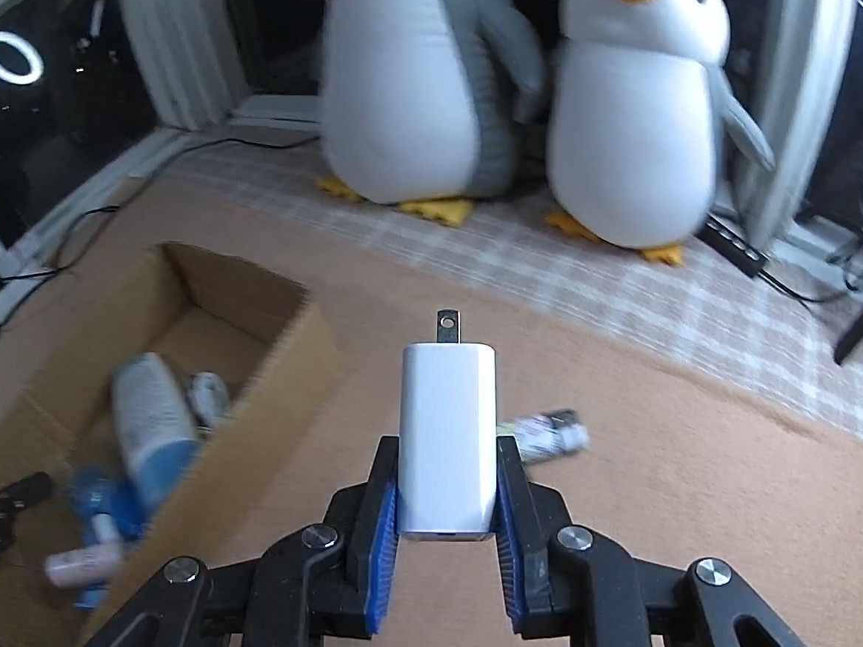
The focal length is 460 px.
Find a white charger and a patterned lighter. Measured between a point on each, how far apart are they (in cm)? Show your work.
White charger: at (447, 431), depth ≈ 10.3 cm
Patterned lighter: at (547, 431), depth ≈ 22.2 cm
Gap in the image plane ≈ 5.7 cm
Depth gap = 22.2 − 10.3 = 11.9 cm
Straight-line distance = √(gap in the image plane² + depth gap²) = √(5.7² + 11.9²) = 13.2 cm
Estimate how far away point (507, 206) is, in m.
0.363
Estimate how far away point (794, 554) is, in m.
0.166
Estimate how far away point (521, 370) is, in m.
0.260
